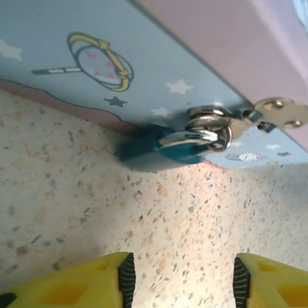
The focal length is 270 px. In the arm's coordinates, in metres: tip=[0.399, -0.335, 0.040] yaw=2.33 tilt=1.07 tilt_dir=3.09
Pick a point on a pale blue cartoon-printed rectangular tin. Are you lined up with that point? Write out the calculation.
Pale blue cartoon-printed rectangular tin: at (60, 40)
Spot straight below the gripper: (129, 258)
Offset right in the picture ≈ -0.055 m
Offset up in the picture ≈ 0.051 m
Picture right, in the arm's axes = (cos(yaw), sin(yaw)) = (cos(2.33), sin(2.33)) = (-0.688, 0.725)
Picture up, in the arm's axes = (-sin(yaw), cos(yaw)) = (-0.725, -0.688)
Move = offset right × picture right + offset up × picture up = -0.055 × (-0.688, 0.725) + 0.051 × (-0.725, -0.688) = (0.001, -0.075) m
Target = tip + move = (0.399, -0.335) + (0.001, -0.075) = (0.400, -0.410) m
Length of the move = √(0.001² + (-0.075)²) = 0.075 m
Lined up (within 0.02 m)? 0.075 ≥ 0.02, so no
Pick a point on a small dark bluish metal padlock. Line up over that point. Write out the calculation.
Small dark bluish metal padlock: at (159, 152)
Spot straight below the gripper: (129, 258)
Offset right in the picture ≈ -0.012 m (measured parallel to the ground, though from here the point appears right of the landing spot)
Offset up in the picture ≈ 0.038 m
Picture right, in the arm's axes = (cos(yaw), sin(yaw)) = (cos(2.33), sin(2.33)) = (-0.688, 0.725)
Picture up, in the arm's axes = (-sin(yaw), cos(yaw)) = (-0.725, -0.688)
Move = offset right × picture right + offset up × picture up = -0.012 × (-0.688, 0.725) + 0.038 × (-0.725, -0.688) = (-0.019, -0.035) m
Target = tip + move = (0.399, -0.335) + (-0.019, -0.035) = (0.380, -0.370) m
Length of the move = √((-0.019)² + (-0.035)²) = 0.040 m
Lined up before moving (within 0.02 m)? 0.040 ≥ 0.02, so no
